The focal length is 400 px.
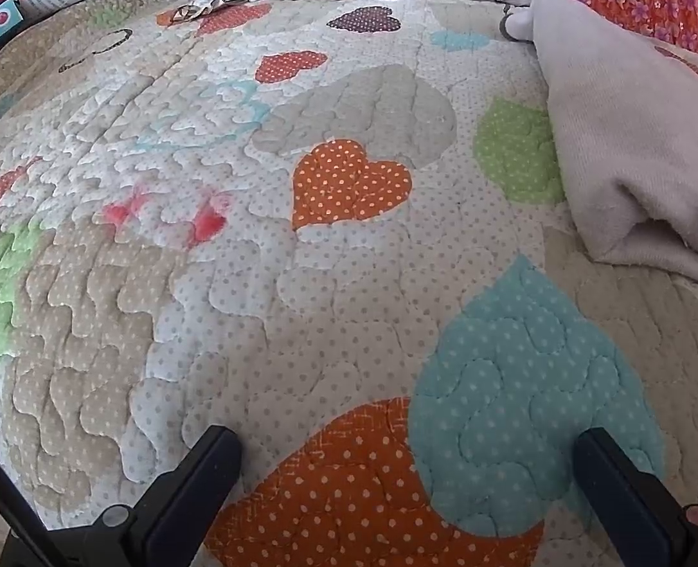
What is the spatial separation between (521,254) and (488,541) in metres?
0.101

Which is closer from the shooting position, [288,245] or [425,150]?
[288,245]

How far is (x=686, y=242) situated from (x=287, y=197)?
0.172m

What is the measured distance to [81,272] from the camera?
14.9cm

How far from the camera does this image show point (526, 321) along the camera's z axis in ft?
0.396

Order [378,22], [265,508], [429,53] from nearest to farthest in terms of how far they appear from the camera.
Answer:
1. [265,508]
2. [429,53]
3. [378,22]

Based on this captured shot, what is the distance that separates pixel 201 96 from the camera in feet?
0.837

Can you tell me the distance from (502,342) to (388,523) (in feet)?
0.214

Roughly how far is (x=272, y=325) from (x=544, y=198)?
0.408ft

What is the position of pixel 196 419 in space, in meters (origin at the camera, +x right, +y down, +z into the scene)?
(-0.048, 0.041, 0.111)

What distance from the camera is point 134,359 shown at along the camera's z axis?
0.406 feet

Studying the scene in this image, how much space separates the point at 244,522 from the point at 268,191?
0.132 meters

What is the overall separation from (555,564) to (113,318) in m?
0.170

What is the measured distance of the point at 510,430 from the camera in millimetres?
101

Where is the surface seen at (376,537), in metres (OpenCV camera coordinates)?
(0.005, 0.066, 0.088)

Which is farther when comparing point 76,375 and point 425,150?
point 425,150

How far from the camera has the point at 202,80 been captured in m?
0.274

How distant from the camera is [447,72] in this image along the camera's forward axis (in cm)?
24.1

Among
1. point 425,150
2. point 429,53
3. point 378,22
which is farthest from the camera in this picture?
point 378,22

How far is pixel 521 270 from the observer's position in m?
0.133

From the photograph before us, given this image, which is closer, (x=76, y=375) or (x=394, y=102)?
(x=76, y=375)

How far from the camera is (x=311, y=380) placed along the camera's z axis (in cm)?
11.6

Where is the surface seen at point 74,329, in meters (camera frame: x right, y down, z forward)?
(-0.113, 0.015, 0.132)
